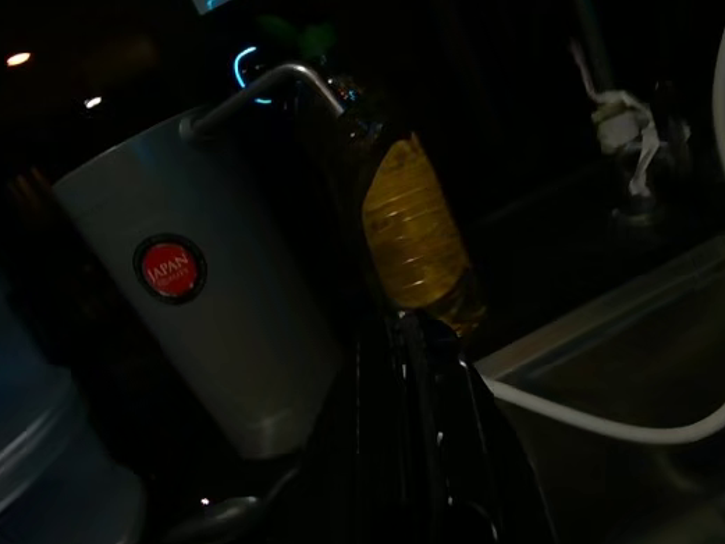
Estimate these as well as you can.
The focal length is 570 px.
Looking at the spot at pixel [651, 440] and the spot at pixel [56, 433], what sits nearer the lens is the spot at pixel [56, 433].
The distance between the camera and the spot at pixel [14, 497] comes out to 306 millimetres.
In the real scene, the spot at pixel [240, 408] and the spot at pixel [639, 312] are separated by 307 millimetres, point to point.
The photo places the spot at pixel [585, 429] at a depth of 410 millimetres.
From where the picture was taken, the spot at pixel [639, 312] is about 445 millimetres away.
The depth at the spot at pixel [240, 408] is 395 millimetres.
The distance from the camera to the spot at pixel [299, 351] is 399 millimetres.
